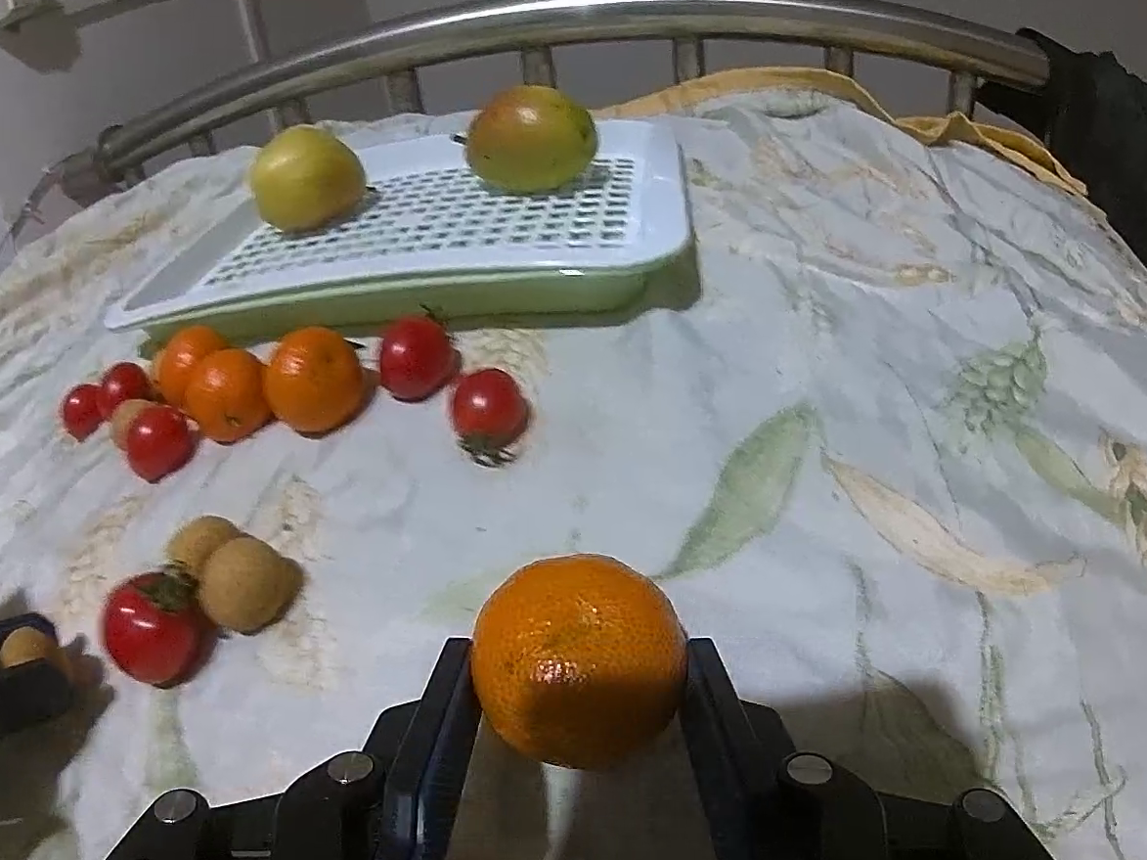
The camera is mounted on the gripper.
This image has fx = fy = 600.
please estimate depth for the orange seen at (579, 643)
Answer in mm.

100 mm

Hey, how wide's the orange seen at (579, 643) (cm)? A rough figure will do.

4 cm

